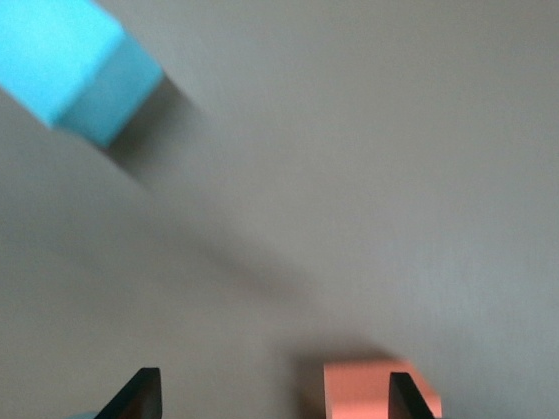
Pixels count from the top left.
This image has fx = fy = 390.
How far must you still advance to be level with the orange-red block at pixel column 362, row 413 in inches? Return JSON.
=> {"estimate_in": 1.4}
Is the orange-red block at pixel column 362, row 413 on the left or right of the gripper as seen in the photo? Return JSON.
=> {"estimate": "right"}
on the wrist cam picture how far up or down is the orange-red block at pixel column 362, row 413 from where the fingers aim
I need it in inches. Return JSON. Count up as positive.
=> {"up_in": -1.2}
